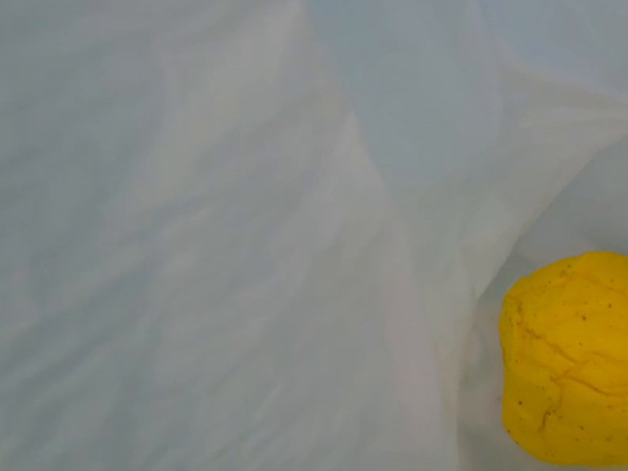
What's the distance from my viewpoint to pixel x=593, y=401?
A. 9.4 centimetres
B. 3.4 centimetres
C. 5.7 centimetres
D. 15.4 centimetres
D
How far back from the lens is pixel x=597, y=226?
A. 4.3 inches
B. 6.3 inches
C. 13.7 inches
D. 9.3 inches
D
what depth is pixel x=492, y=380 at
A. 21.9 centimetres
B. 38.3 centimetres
A
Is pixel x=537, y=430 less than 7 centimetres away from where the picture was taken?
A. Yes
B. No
B
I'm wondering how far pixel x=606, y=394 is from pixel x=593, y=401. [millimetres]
5 millimetres
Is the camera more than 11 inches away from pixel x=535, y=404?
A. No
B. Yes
A
